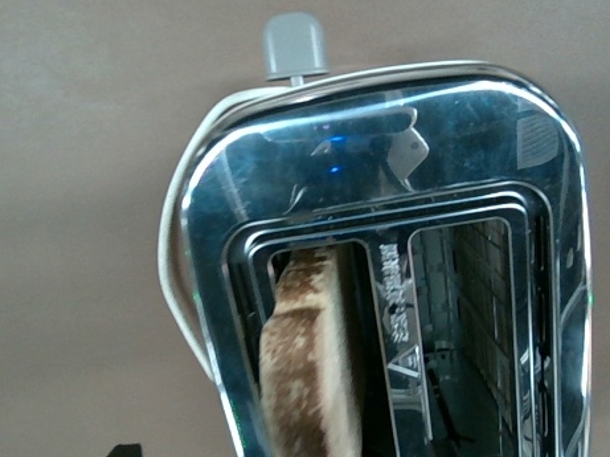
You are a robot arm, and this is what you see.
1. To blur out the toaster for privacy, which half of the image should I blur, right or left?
right
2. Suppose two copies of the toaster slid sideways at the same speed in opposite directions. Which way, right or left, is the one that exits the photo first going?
right
